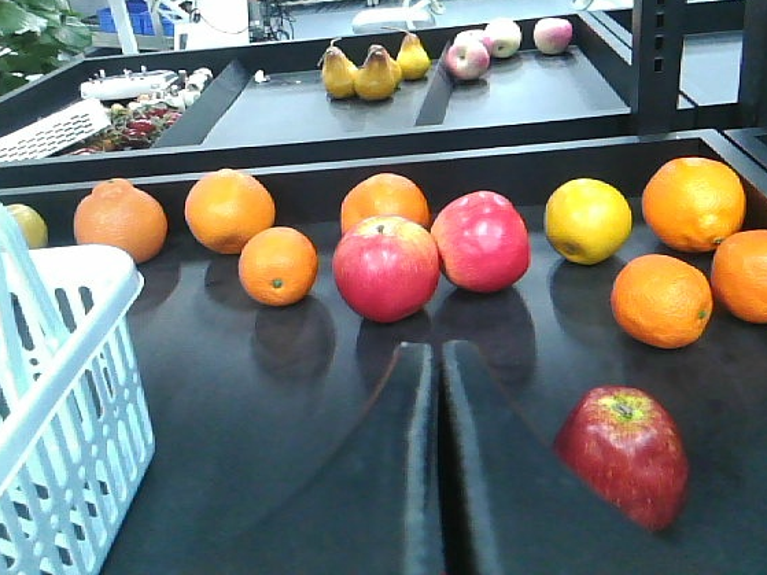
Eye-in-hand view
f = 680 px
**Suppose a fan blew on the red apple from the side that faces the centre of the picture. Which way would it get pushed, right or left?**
right

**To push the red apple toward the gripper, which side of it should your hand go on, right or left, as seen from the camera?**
right

